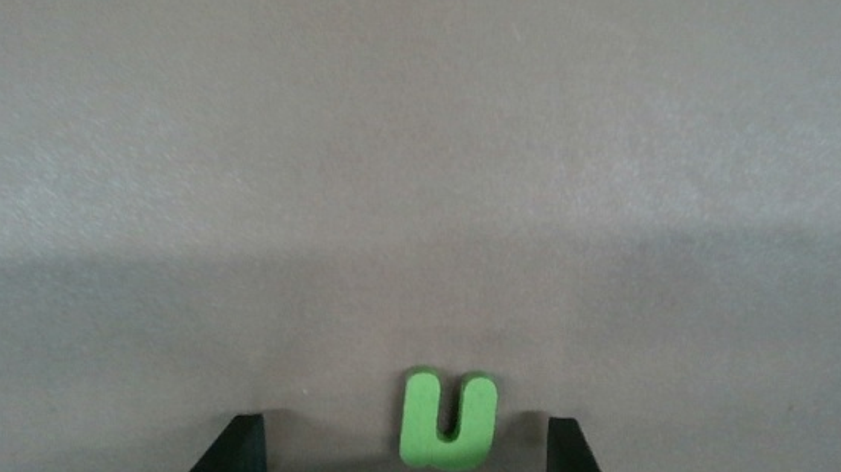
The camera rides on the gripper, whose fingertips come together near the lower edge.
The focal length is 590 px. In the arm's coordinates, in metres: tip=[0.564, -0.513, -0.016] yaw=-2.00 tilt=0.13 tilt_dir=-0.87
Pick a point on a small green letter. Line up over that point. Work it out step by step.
Small green letter: pixel (462, 451)
Where the gripper would land: (405, 459)
Gap right in the image ≈ 0.015 m
Gap up in the image ≈ 0.008 m
Image right, in the arm's axes = (cos(yaw), sin(yaw)) = (cos(-2.00), sin(-2.00)) = (-0.416, -0.909)
Image up, in the arm's axes = (-sin(yaw), cos(yaw)) = (0.909, -0.416)
Move = gap right × image right + gap up × image up = 0.015 × (-0.416, -0.909) + 0.008 × (0.909, -0.416) = (0.001, -0.017) m
Goal = tip + move = (0.564, -0.513) + (0.001, -0.017) = (0.565, -0.530) m
Distance to move = √(0.001² + (-0.017)²) = 0.017 m
Lined up already (within 0.02 m)? 0.017 < 0.02, so yes
